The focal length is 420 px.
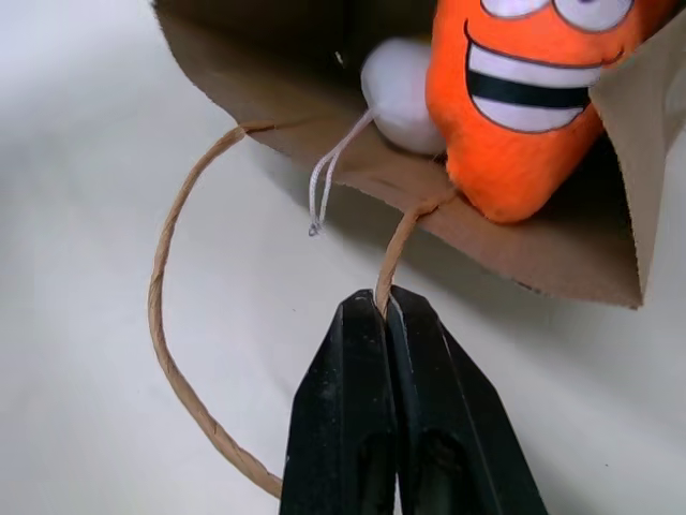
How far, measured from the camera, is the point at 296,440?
0.061 m

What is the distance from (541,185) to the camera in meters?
0.129

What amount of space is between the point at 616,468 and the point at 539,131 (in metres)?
0.118

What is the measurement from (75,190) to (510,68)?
0.247 m

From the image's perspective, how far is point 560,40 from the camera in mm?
114

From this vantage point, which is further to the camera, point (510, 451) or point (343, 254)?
point (343, 254)

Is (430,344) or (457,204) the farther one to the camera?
(457,204)

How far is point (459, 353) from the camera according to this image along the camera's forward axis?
0.071 metres

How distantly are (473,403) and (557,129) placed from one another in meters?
0.094

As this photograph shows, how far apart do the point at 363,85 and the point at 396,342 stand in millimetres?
125

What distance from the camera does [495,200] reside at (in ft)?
0.439

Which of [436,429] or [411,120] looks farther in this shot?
[411,120]

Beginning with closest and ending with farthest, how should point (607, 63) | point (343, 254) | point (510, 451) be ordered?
point (510, 451) < point (607, 63) < point (343, 254)

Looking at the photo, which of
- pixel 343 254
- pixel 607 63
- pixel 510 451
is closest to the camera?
pixel 510 451

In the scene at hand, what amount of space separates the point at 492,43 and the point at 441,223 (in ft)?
0.178

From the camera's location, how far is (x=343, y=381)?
0.215 ft

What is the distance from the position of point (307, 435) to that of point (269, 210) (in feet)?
0.546

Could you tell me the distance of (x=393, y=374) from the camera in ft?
0.236

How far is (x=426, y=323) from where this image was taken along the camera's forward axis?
7.7 centimetres

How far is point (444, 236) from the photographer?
0.388ft

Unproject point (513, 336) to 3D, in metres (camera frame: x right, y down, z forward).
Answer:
(0.070, 0.031, 0.167)

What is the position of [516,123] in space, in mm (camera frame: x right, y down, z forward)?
(53, -40, 125)

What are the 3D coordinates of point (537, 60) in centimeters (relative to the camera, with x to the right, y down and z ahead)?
(5.6, -5.5, 11.7)
